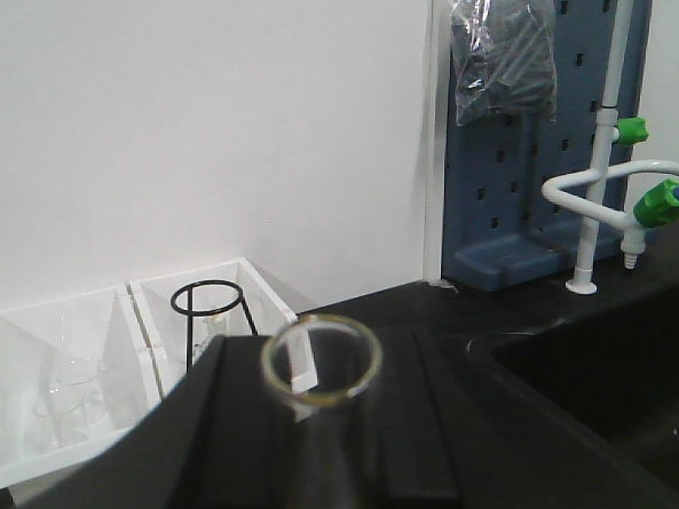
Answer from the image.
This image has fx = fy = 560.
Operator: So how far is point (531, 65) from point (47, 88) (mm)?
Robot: 613 mm
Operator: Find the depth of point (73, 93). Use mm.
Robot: 606 mm
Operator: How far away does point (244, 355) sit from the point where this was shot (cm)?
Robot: 10.4 cm
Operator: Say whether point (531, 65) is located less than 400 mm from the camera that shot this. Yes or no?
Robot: No
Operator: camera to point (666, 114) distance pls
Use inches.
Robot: 43.0 in
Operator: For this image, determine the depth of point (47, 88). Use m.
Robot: 0.593 m
